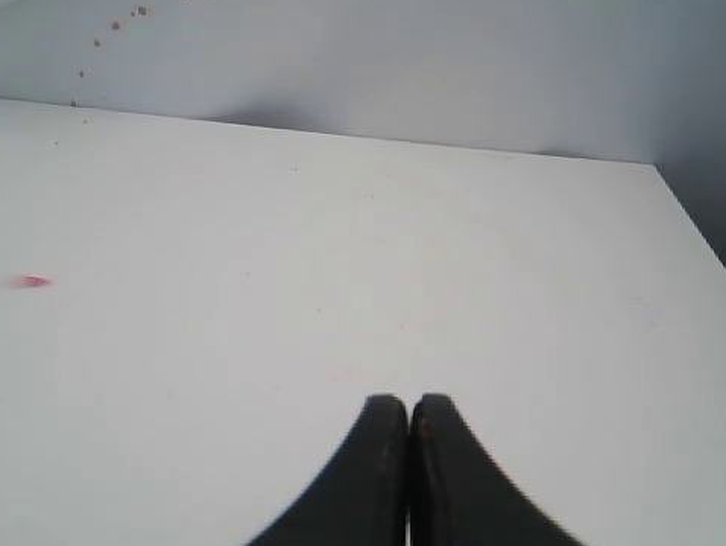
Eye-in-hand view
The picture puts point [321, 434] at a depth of 37.6 cm.
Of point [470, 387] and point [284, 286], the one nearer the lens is point [470, 387].
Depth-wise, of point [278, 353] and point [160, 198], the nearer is point [278, 353].
